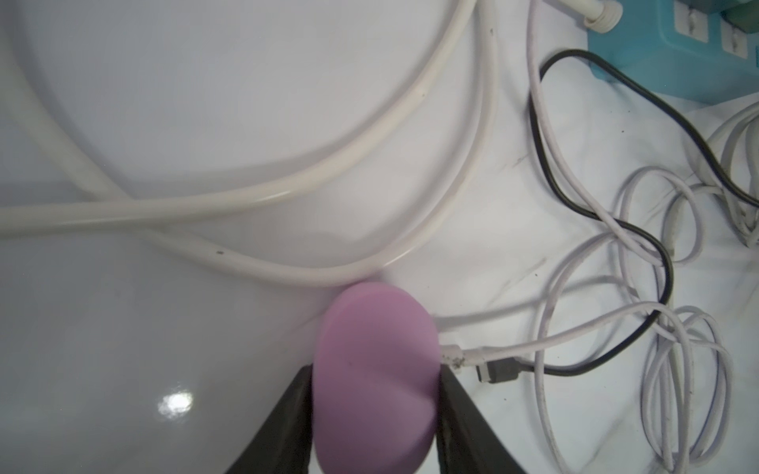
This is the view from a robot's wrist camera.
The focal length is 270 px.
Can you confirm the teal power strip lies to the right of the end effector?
Yep.

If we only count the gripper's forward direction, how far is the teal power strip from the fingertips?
10 cm.

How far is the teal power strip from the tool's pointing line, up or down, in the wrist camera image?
Up 10 cm.

